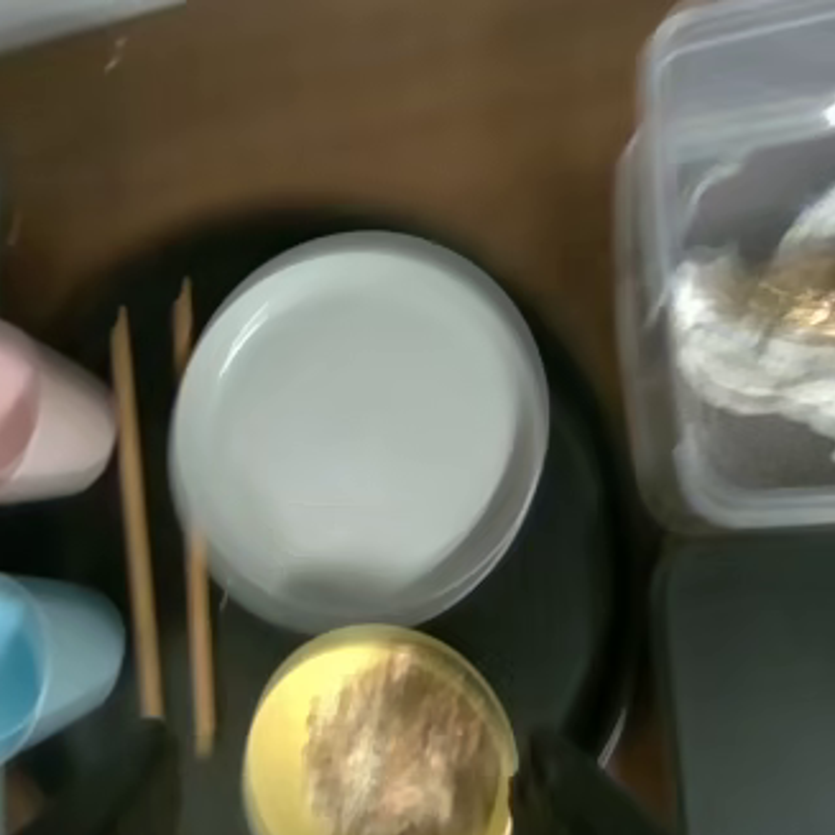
left or right from the jaws to the black tray near column 545, row 626:
right
finger alignment to the small yellow bowl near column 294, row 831:
left 0.9 in; down 9.5 in
end effector tip to the cup near column 19, row 639 distance:
13.8 in
